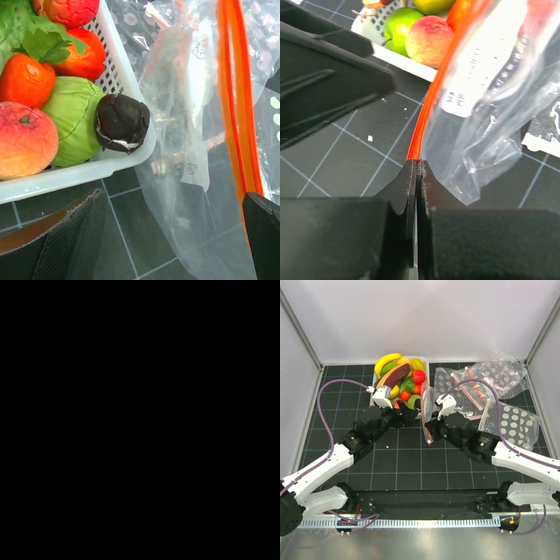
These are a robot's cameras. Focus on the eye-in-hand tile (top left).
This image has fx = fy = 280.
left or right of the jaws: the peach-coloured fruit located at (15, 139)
Confirmed: left.

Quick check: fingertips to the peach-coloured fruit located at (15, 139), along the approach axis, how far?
Something like 2.6 inches.

